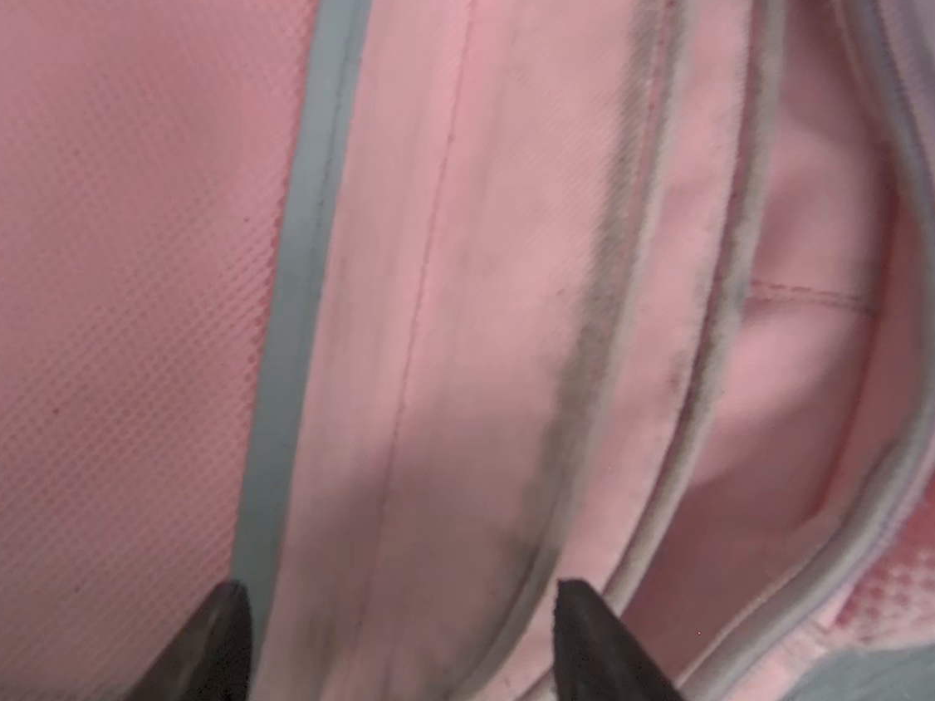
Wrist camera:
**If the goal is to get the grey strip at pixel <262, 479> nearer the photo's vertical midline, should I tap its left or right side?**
left

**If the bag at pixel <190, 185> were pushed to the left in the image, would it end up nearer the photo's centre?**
no

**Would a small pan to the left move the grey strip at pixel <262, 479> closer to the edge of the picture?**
no

